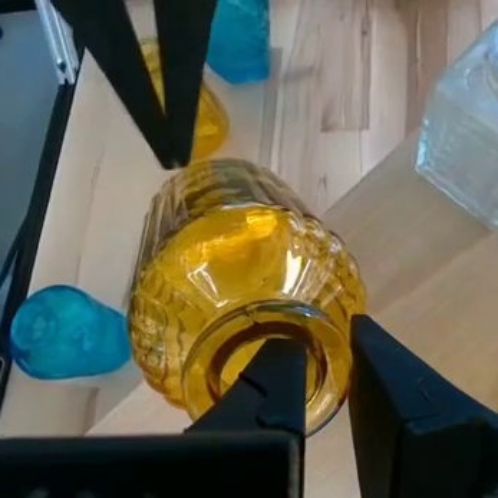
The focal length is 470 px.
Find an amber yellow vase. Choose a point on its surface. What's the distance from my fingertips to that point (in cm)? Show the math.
Where the fingertips would meet: pixel (323, 338), depth: about 10.9 cm
Amber yellow vase: pixel (247, 279), depth: about 10.4 cm
Forward = object depth - fingertip depth = 10.4 - 10.9 = -0.5 cm
Right of the fingertips: about -1.7 cm
Down from the fingertips: about -1.4 cm
Total distance = sqrt(forward^2 + right^2 + down^2) = sqrt((-0.5)^2 + (-1.7)^2 + (-1.4)^2) = 2.3 cm
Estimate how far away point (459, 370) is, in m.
0.21
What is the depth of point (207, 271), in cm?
10.5
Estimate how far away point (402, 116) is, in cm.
41.6
